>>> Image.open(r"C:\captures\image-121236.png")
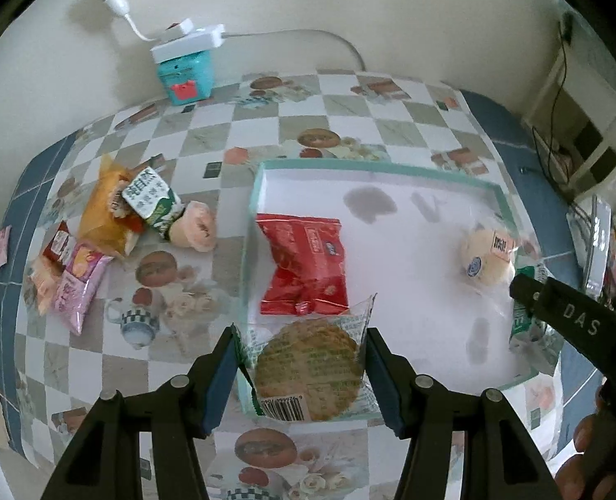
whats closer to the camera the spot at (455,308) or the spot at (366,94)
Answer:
spot at (455,308)
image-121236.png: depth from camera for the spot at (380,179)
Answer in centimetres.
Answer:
26.4
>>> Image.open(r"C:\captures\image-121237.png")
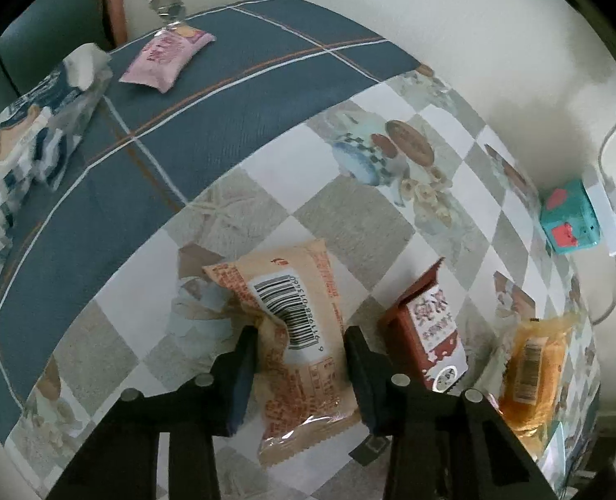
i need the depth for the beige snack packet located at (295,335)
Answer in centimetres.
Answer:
9.9
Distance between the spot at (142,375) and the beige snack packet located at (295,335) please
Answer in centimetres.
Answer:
9.1
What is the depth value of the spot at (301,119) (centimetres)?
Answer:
17.6
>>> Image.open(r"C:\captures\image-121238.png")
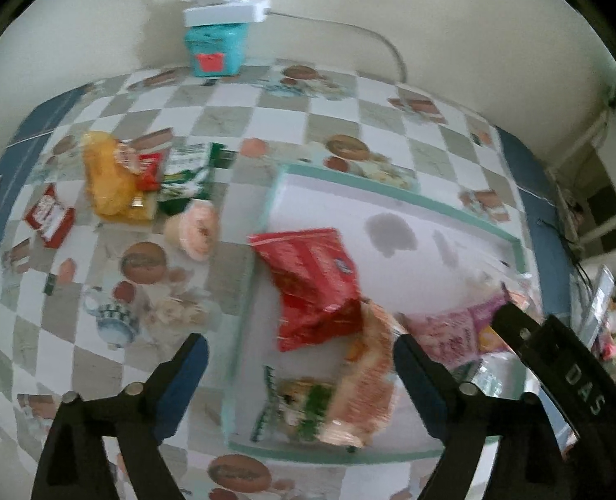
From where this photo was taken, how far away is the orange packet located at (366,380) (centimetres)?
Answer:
14.0
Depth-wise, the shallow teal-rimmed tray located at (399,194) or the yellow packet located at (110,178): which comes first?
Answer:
yellow packet
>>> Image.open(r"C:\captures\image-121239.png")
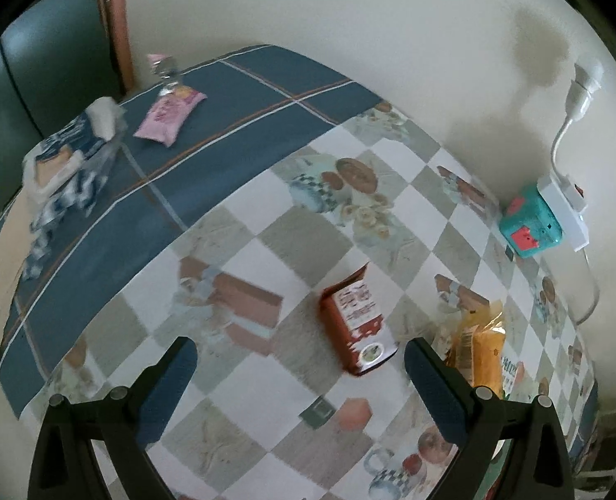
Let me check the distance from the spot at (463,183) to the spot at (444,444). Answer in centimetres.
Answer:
34.2
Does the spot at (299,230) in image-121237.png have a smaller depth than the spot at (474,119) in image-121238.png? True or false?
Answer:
true
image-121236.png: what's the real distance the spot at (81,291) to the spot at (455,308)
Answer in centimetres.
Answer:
38.5
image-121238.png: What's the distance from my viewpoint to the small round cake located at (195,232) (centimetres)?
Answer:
18.0
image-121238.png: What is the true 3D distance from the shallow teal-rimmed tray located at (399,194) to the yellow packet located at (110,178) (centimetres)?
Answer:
25.6
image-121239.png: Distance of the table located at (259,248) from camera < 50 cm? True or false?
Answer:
true
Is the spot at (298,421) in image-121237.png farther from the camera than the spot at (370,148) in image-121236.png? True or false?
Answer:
false
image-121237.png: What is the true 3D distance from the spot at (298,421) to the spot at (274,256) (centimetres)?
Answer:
7.4
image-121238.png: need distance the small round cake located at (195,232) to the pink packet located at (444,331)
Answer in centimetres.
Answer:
20.5
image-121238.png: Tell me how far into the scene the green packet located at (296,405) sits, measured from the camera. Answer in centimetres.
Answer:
14.9
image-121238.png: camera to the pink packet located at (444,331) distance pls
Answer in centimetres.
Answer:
16.6
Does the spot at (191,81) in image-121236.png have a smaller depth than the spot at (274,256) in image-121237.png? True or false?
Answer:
false
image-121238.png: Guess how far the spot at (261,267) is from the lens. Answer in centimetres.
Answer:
20.5
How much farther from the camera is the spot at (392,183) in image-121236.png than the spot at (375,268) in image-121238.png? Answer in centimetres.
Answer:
4.8
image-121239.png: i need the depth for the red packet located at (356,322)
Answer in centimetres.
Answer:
18.0
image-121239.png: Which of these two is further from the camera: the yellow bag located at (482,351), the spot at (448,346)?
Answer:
spot at (448,346)
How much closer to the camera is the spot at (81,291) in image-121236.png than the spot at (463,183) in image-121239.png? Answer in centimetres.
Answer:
13.2
